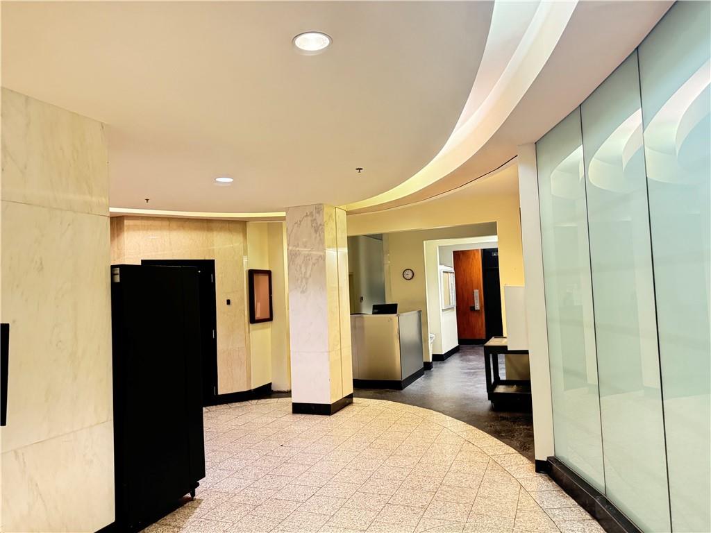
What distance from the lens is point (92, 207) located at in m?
3.23

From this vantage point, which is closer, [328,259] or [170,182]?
[170,182]

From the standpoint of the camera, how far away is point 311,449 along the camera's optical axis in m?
4.96

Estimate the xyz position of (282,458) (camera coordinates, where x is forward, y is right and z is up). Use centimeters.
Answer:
(473, -69, -183)

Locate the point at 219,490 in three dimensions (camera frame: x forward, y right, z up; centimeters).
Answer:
(400, -109, -180)

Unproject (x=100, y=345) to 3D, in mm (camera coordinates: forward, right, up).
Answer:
(3207, -1646, -508)

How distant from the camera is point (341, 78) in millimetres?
2805

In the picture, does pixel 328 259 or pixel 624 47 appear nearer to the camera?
pixel 624 47

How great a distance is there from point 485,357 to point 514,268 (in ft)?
4.69

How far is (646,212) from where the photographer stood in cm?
251

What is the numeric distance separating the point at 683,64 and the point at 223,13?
1.98 metres

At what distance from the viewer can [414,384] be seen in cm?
840

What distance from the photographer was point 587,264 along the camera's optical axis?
3.28 m

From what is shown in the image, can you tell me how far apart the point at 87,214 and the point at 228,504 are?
2318 millimetres

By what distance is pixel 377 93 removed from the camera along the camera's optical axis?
302 cm

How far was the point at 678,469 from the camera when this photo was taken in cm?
235

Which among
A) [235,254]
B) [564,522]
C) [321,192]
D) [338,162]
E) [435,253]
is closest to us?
[564,522]

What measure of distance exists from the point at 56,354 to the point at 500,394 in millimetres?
5082

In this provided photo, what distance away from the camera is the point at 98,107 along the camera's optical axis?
307cm

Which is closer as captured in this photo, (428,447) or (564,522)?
(564,522)

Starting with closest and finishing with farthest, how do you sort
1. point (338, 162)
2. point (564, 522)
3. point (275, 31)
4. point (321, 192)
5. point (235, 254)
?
point (275, 31)
point (564, 522)
point (338, 162)
point (321, 192)
point (235, 254)

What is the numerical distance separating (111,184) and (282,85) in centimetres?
295

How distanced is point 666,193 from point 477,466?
2.89 metres
